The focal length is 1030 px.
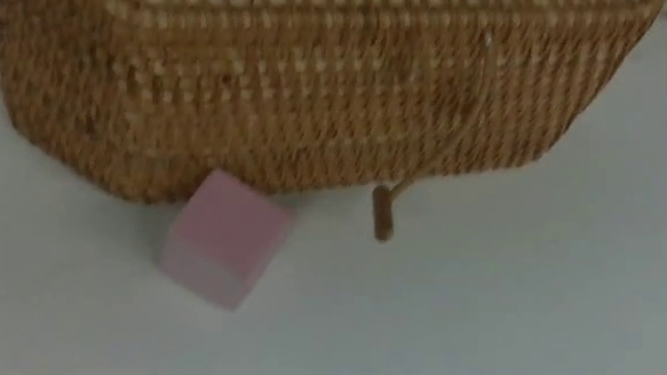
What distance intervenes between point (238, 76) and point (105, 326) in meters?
0.116

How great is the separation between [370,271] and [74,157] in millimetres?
128

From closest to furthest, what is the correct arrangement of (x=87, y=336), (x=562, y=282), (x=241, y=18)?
1. (x=241, y=18)
2. (x=87, y=336)
3. (x=562, y=282)

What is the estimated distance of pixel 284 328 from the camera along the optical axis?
0.424 metres

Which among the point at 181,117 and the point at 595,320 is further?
the point at 595,320

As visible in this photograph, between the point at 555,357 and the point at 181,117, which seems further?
the point at 555,357

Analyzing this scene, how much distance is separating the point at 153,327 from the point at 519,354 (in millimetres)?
156

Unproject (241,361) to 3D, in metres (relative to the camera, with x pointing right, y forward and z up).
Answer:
(-0.036, 0.411, -0.069)

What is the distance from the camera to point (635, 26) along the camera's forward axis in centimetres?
40.0

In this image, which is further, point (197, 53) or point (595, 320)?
point (595, 320)

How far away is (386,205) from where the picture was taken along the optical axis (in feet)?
1.520

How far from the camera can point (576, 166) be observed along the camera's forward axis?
1.679 ft

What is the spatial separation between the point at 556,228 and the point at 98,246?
0.687 feet

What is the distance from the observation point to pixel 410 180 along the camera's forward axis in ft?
1.512

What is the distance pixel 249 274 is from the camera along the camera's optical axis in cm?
38.0

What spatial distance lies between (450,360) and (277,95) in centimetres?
13.9

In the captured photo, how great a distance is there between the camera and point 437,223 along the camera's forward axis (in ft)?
1.544

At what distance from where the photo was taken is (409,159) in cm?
44.7

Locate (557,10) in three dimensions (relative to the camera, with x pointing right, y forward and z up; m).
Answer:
(0.083, 0.383, 0.066)

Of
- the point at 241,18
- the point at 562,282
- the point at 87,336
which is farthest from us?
the point at 562,282

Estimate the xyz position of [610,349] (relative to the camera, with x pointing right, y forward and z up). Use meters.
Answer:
(0.126, 0.458, -0.074)

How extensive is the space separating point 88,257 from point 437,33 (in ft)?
0.537

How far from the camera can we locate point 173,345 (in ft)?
1.340
